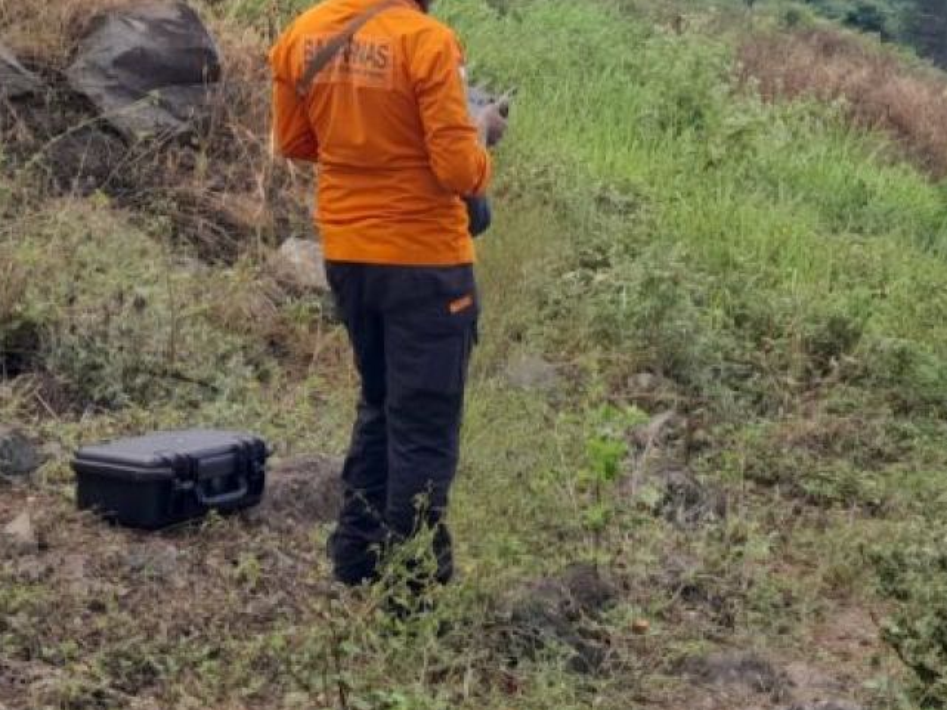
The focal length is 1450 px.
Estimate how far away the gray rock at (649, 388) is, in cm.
633.2
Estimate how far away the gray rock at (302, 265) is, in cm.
647.7
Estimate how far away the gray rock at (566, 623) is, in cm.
384.8
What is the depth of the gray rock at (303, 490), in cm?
450.4
